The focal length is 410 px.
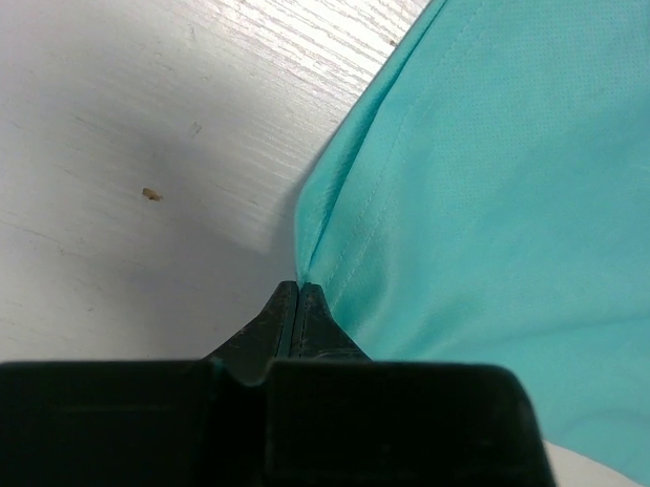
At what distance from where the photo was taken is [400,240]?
0.586ft

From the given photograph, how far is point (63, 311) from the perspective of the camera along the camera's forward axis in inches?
6.28

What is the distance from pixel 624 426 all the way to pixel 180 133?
1.040 ft

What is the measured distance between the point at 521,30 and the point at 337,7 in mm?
71

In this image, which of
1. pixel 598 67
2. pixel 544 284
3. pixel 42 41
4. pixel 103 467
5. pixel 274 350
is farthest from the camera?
pixel 544 284

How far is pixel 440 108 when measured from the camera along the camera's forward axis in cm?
16.2

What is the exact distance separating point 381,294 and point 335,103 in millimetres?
86

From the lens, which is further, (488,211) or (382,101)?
(488,211)

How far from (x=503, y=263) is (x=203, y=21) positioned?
0.160 meters

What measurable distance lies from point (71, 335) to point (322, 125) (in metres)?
0.131

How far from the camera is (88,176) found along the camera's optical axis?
14.2 centimetres

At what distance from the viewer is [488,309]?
0.663 feet

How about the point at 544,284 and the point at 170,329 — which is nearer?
the point at 170,329

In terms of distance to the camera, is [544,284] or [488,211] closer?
[488,211]

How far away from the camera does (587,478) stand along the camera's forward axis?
27.1cm

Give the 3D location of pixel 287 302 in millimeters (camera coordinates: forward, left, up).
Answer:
(121, 11, -17)

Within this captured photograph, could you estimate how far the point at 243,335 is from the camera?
0.096 metres

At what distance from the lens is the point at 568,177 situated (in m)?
0.182

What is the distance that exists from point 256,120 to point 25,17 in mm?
74

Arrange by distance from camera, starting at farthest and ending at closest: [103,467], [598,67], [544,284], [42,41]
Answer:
[544,284] > [598,67] > [42,41] > [103,467]

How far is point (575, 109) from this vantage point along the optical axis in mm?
169

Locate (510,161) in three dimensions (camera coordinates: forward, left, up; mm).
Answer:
(174, -78, 35)

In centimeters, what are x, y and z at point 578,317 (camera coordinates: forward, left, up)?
(21.9, -13.4, -3.9)
